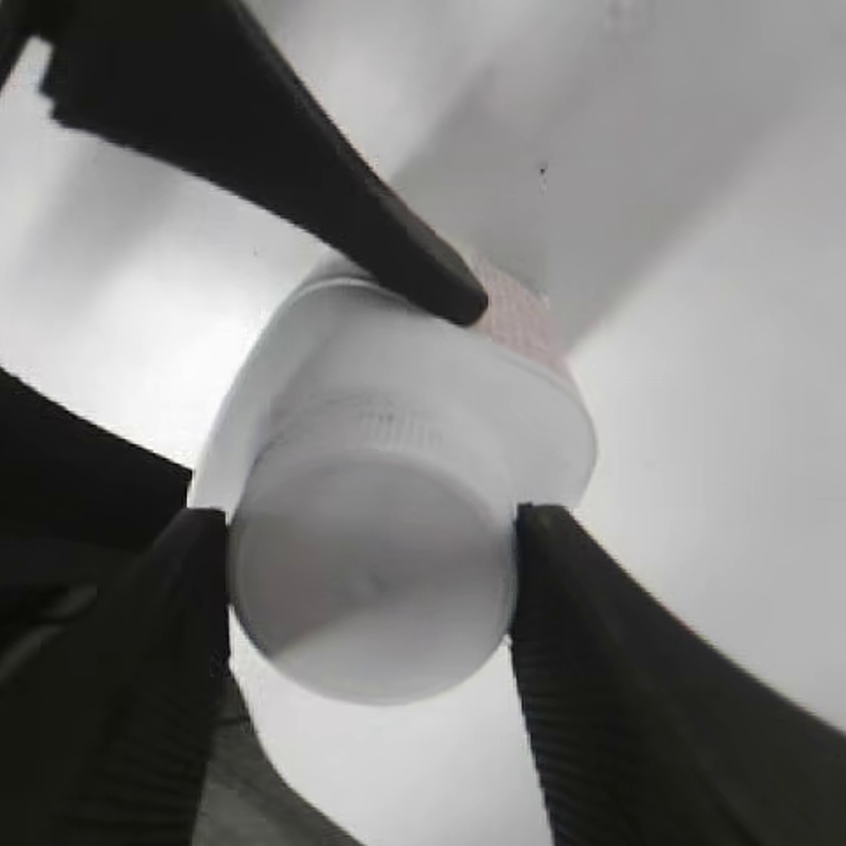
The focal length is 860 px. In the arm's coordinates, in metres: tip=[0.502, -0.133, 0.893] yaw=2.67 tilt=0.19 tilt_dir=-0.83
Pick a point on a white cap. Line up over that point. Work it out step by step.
White cap: pixel (365, 617)
Where the gripper would land: (374, 572)
Offset right in the picture ≈ 0.000 m
Offset up in the picture ≈ -0.002 m
Picture right, in the arm's axes = (cos(yaw), sin(yaw)) = (cos(2.67), sin(2.67)) = (-0.891, 0.454)
Picture up, in the arm's axes = (-sin(yaw), cos(yaw)) = (-0.454, -0.891)
Move = offset right * picture right + offset up * picture up = 0.000 * (-0.891, 0.454) + (-0.002) * (-0.454, -0.891) = (0.001, 0.002) m
New position = tip + move = (0.502, -0.133) + (0.001, 0.002) = (0.503, -0.131) m
Length of the move = sqrt(0.001^2 + 0.002^2) = 0.002 m
Lined up before the move (within 0.02 m)? 0.002 < 0.02, so yes
